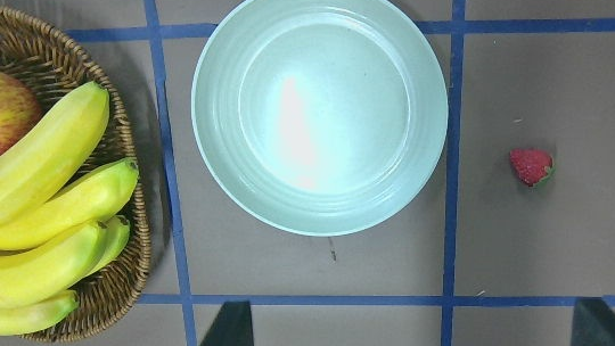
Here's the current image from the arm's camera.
For the jaws to reach the plate located at [320, 100], they need to travel sixty millimetres to the left, forty-seven millimetres up and two hundred eighty-two millimetres forward.
The distance between the lens and the red strawberry is four hundred fifteen millimetres.
Relative to the jaws, the side-to-side position of the red strawberry is one hundred seven millimetres to the right.
